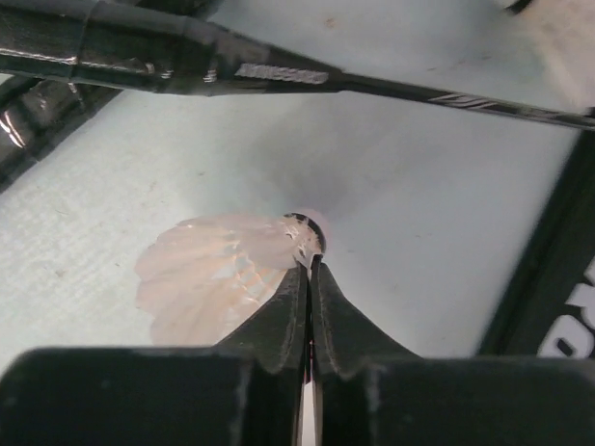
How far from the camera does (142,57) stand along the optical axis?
12.7 centimetres

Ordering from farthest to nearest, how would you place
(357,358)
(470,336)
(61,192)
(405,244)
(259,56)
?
1. (470,336)
2. (405,244)
3. (61,192)
4. (259,56)
5. (357,358)

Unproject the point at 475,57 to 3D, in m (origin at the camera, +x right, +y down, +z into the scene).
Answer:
(0.090, -0.083, 0.204)

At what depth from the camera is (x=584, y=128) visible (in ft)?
0.66

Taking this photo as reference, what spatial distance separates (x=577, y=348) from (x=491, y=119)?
20.4 cm

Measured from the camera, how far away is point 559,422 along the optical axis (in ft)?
0.10

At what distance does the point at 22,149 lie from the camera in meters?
0.15

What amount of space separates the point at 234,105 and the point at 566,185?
20.2cm

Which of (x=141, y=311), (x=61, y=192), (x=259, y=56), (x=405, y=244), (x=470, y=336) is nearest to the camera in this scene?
(x=259, y=56)

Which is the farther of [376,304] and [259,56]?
[376,304]

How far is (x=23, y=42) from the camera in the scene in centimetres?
11.8

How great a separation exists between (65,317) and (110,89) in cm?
10.7

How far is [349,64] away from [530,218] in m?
0.15

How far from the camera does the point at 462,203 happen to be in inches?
9.16

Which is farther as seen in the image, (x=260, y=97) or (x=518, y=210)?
(x=518, y=210)

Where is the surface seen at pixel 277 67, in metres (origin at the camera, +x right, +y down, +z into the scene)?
(-0.007, -0.053, 0.142)

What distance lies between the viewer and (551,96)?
225mm

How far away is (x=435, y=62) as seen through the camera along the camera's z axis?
199mm

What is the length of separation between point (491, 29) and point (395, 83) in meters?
0.06

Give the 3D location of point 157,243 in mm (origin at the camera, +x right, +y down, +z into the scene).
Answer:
(-63, 9, 191)

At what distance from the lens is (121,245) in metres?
0.19

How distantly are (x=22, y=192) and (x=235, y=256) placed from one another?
8.9 centimetres

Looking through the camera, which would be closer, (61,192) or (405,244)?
(61,192)
